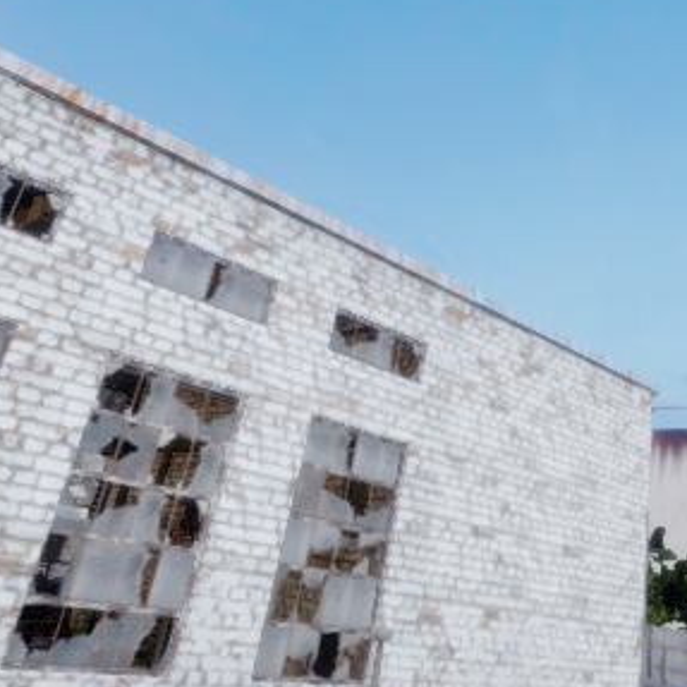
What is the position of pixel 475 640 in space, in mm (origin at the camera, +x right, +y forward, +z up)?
(3412, 19721, -7151)

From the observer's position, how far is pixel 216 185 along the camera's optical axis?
1670cm

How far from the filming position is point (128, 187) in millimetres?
15602

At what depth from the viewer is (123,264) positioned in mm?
15442

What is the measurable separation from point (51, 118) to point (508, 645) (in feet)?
53.2

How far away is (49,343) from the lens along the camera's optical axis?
47.9 feet

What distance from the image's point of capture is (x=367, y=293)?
18770mm

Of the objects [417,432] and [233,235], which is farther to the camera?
[417,432]

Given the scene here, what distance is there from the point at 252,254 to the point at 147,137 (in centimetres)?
322

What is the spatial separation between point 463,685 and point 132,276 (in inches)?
483

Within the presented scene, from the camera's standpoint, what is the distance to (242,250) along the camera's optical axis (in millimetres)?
16921

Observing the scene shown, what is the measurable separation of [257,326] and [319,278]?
1.97 meters

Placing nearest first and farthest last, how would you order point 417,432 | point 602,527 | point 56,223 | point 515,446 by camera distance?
point 56,223, point 417,432, point 515,446, point 602,527

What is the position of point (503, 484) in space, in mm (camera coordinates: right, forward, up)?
(4440, 20855, -3706)

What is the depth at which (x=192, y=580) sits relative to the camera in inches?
627

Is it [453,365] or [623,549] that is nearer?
[453,365]

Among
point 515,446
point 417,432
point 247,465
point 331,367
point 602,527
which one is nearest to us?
point 247,465

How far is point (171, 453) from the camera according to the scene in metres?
31.4

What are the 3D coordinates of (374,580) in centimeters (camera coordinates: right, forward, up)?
(89, 1833, -520)

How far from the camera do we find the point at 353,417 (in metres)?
18.2

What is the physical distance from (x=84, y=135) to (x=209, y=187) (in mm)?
2578

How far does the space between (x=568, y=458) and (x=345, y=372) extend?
330 inches
